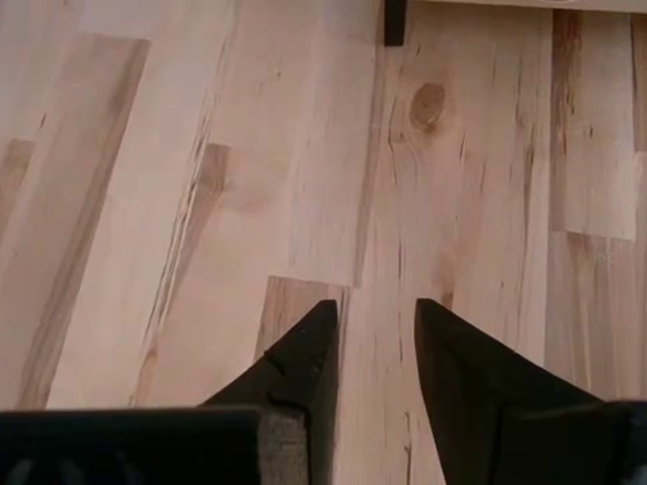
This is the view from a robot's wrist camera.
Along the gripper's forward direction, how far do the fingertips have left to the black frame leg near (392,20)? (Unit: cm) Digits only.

17.0

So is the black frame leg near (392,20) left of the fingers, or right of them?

right

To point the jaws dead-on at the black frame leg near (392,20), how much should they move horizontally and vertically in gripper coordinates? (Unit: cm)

right: 1.8, up: 8.6

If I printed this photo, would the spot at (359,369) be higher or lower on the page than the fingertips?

lower

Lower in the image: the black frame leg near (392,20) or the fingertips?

the fingertips

